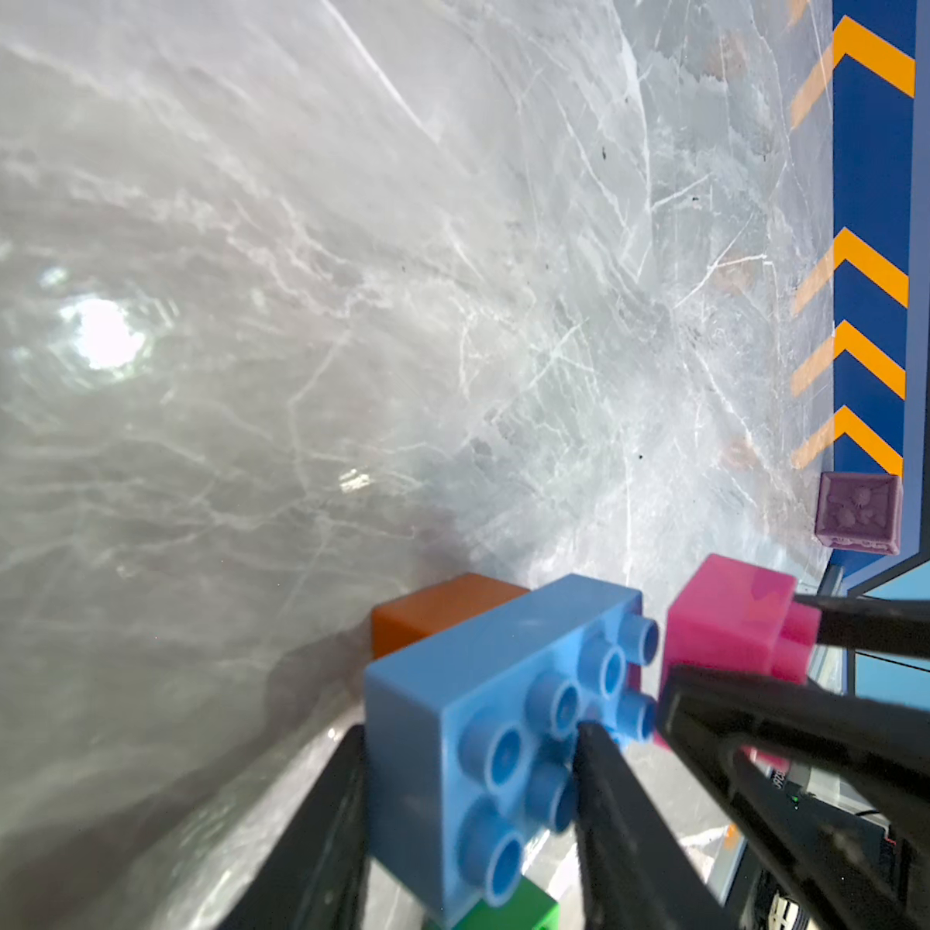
Is the orange brick located at column 435, row 608 left or right of the gripper, and by how much in inches? Just the number. Use signs: + is left. 0.4
Before approaching the light-blue lego brick located at column 481, row 699, how far must I move horizontally and vertically to be lined up in inches? Just the number. Positive means left and up. [0.0, 0.8]
